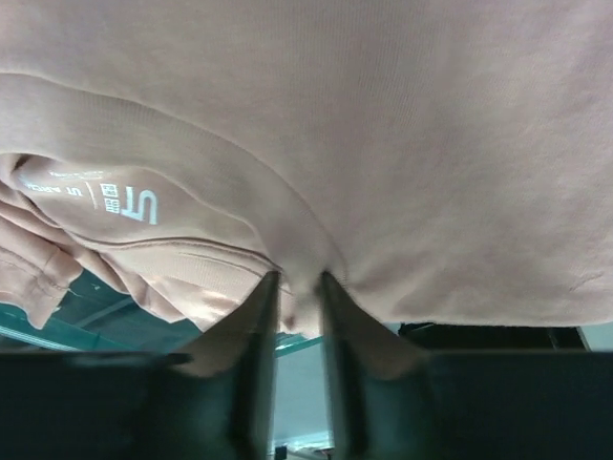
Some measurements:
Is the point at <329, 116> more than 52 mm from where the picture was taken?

yes

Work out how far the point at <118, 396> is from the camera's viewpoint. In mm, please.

32 mm

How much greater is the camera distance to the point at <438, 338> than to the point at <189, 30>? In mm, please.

103 mm

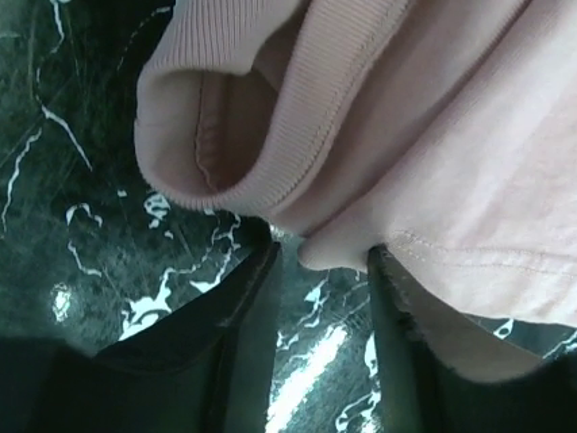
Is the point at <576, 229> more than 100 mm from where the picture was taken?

yes

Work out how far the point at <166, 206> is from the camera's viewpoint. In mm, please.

135 mm

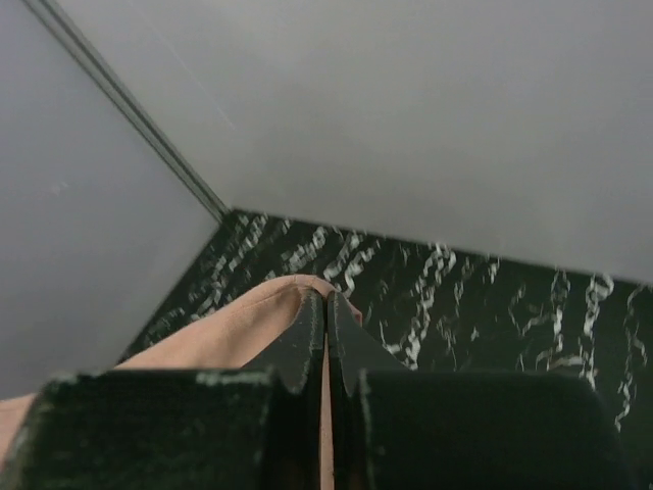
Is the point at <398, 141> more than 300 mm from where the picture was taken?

yes

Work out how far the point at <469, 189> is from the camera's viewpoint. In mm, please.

516 mm

